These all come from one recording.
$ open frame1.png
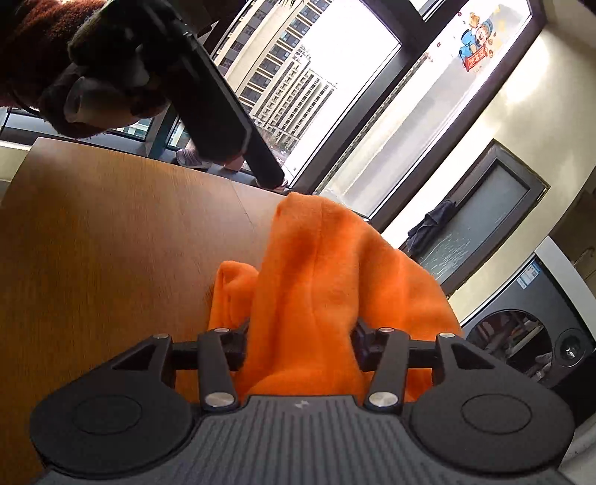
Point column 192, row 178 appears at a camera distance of 30.7 centimeters.
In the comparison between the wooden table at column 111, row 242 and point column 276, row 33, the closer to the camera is the wooden table at column 111, row 242.
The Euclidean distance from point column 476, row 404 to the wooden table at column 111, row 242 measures 22.3 centimeters.
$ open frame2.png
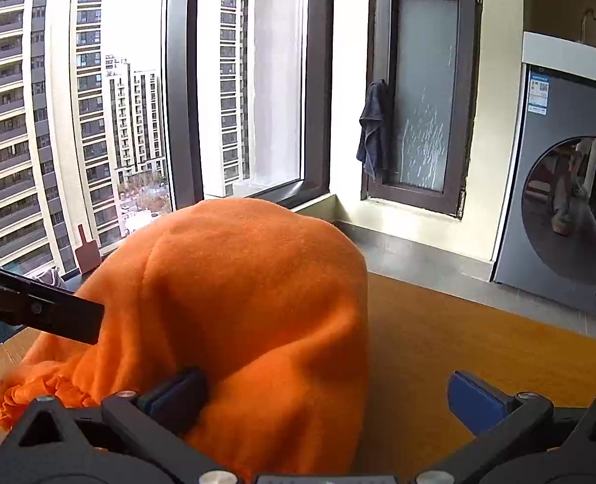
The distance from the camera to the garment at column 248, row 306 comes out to 15.4 centimeters.
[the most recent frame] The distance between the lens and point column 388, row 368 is 22.1 centimeters.
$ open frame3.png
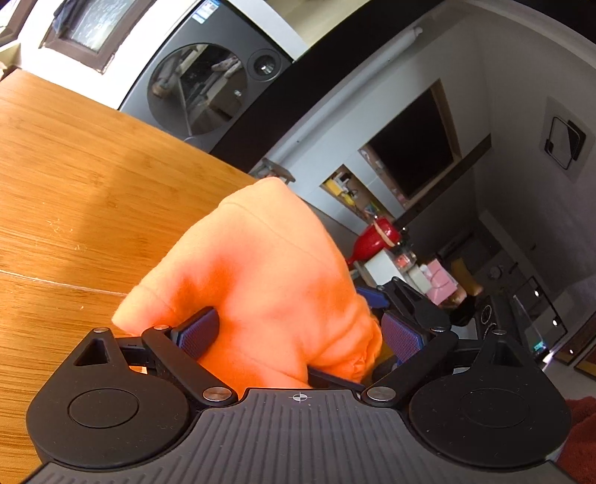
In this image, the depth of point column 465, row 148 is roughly 351.2 centimeters.
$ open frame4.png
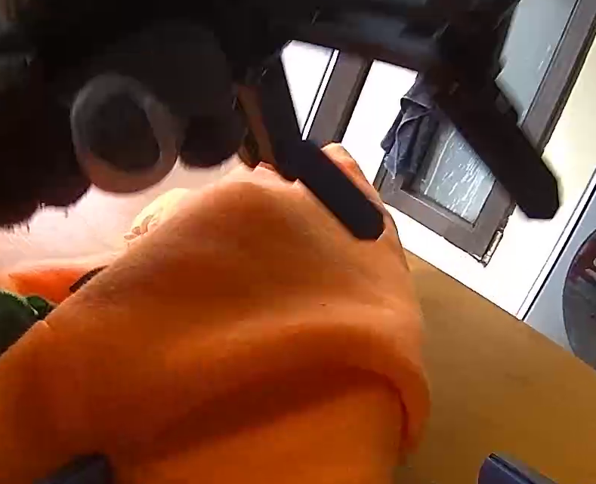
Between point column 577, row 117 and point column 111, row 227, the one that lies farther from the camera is point column 577, row 117.
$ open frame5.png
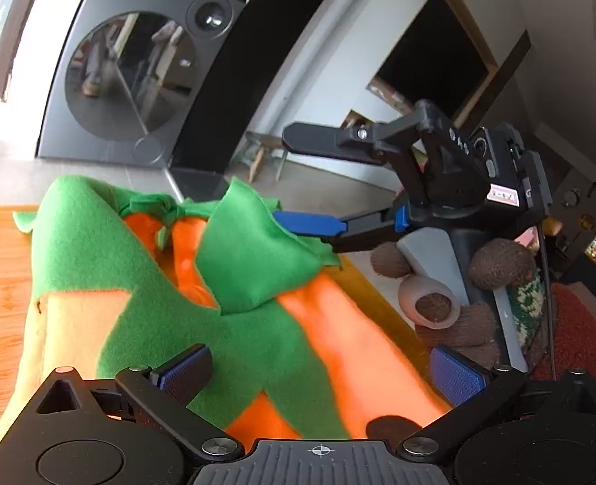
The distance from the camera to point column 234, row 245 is 24.1 centimeters.
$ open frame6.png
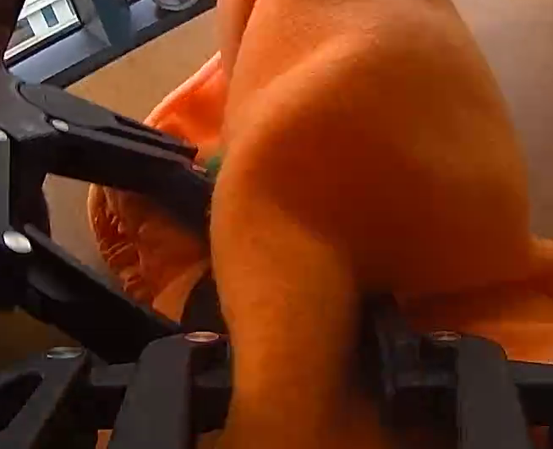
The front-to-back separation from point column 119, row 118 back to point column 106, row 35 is 76.5 centimeters.
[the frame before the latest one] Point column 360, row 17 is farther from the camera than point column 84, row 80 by 94.8 centimeters.
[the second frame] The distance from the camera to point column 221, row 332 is 14.9 centimeters.
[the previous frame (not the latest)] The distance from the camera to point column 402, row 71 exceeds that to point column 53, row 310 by 241.2 centimeters.
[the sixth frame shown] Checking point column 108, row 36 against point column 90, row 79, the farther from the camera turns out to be point column 108, row 36.
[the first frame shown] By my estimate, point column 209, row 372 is 6.8 centimeters from the camera.
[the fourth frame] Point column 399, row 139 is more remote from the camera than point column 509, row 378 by 131.1 centimeters.
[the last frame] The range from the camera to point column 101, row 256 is 30.7 centimeters.
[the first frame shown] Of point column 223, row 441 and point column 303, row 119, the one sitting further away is point column 303, row 119.
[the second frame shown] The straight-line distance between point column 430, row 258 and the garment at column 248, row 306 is 144.5 centimeters.
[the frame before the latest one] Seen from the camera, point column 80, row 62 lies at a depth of 91.4 centimeters.
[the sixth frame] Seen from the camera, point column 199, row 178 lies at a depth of 25.8 centimeters.
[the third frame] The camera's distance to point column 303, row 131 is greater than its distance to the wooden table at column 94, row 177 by 191.0 centimeters.
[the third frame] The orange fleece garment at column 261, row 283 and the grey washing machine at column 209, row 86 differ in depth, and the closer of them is the orange fleece garment.
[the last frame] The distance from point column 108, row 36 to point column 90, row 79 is 67.2 centimeters.
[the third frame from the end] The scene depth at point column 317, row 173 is 24.3 centimeters.
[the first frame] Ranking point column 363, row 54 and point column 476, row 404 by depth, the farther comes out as point column 363, row 54.
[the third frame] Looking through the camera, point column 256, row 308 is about 14.7 centimeters away.
